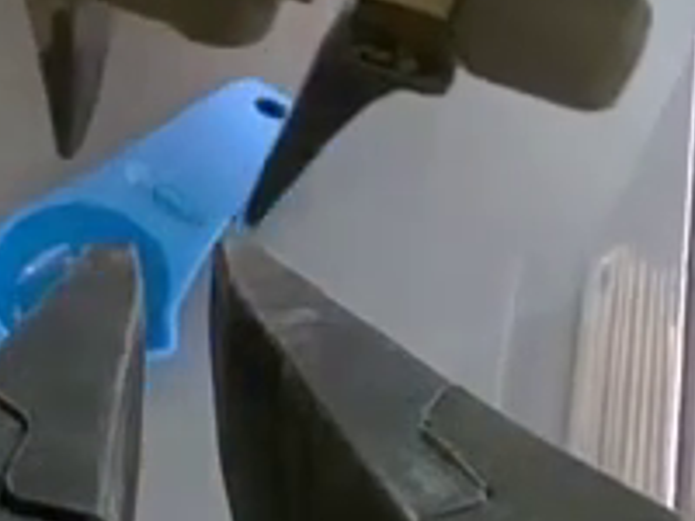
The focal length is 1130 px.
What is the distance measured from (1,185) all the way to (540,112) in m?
0.178

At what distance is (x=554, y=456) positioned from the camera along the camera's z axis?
0.073 m

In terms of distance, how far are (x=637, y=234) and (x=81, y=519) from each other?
0.330 meters

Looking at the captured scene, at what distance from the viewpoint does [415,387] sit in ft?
0.260

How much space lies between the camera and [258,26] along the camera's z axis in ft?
0.691

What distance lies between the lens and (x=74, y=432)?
0.068 metres

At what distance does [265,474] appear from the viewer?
3.48 inches

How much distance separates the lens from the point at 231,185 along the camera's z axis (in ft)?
1.060

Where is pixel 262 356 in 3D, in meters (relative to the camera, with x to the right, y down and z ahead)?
(-0.007, 0.007, 0.087)

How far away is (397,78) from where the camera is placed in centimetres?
26.0

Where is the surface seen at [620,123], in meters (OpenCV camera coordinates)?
(0.086, -0.046, 0.397)

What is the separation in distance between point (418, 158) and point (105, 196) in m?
0.110

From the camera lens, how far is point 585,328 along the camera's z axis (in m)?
0.352

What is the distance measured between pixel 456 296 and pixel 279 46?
10.4cm

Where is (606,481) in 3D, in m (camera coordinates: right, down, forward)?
(0.014, 0.012, 0.070)

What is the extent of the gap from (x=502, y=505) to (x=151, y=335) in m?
0.246

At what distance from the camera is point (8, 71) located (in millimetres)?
356
